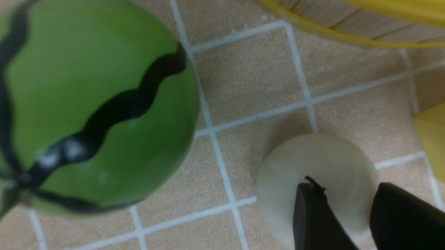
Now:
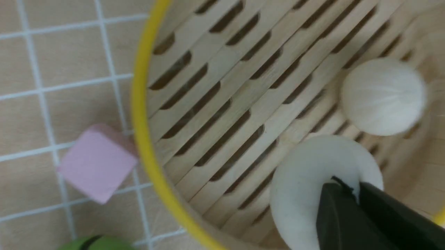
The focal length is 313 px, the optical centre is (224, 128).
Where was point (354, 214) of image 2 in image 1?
on the gripper
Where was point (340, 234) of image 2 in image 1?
on the gripper
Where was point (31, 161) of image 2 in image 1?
out of view
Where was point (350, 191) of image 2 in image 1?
on the gripper
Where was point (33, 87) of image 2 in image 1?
out of view
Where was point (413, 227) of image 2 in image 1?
on the gripper
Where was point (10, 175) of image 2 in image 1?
out of view
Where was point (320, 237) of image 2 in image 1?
on the gripper
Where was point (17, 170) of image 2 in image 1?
out of view
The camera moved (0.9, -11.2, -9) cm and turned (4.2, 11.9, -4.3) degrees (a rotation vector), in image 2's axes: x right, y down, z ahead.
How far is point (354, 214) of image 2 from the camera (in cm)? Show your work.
In image 1: it moves with the camera, so can't triangulate
Estimated depth ~ 9.3 cm
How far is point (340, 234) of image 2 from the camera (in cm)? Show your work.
In image 1: it moves with the camera, so can't triangulate
Estimated depth ~ 8.6 cm
